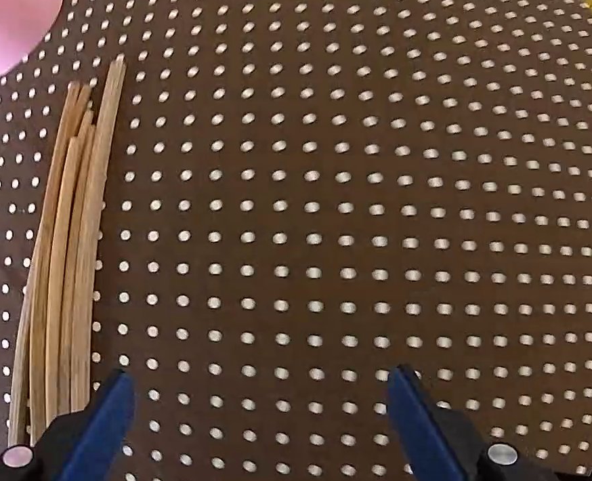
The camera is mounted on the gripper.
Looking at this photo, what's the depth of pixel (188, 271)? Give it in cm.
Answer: roughly 14.9 cm
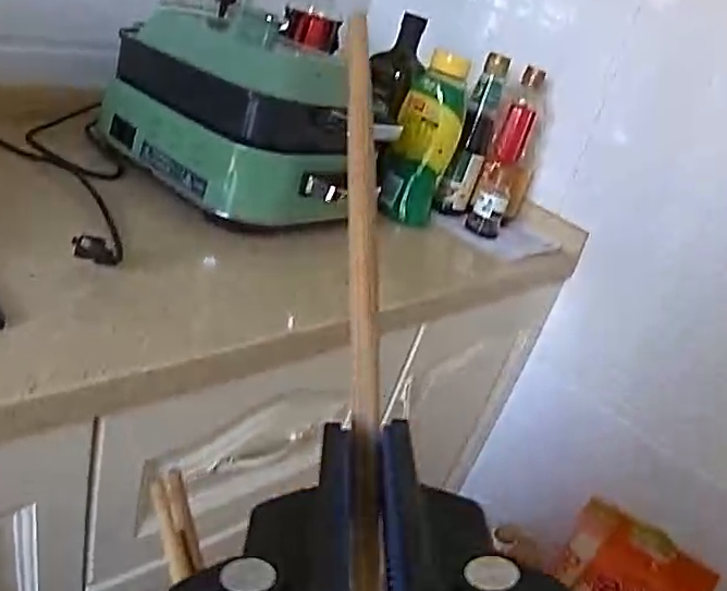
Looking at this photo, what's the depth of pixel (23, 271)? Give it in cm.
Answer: roughly 51.3 cm
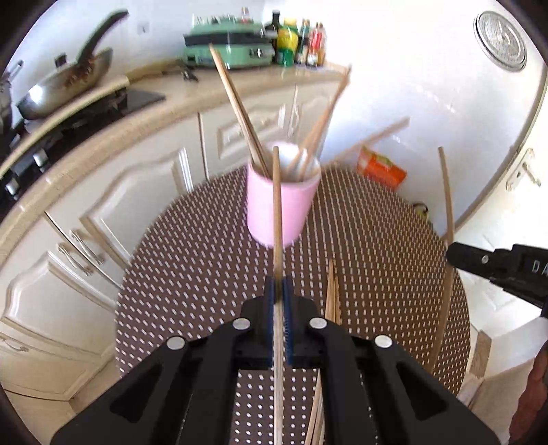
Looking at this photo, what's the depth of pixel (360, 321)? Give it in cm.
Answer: roughly 24.0 cm
